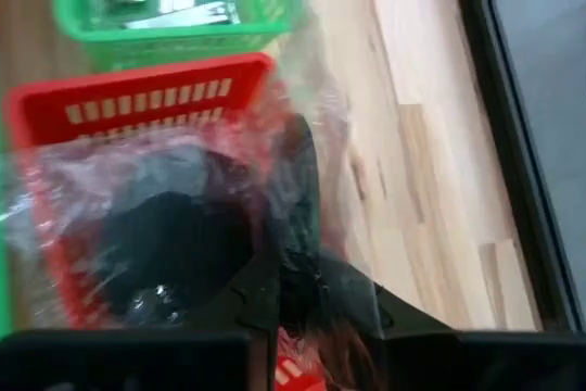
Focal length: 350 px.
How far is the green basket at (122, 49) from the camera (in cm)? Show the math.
Real size ≈ 9.5 cm
Edge pixels: (68, 35), (278, 35)
Size in the image = 278 − 68 = 210 px
Distance = focal length × real size / size in the image = 350 × 9.5 / 210 = 15.8 cm
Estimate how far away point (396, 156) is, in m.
0.258
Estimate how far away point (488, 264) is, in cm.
27.2
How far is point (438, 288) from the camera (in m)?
0.251
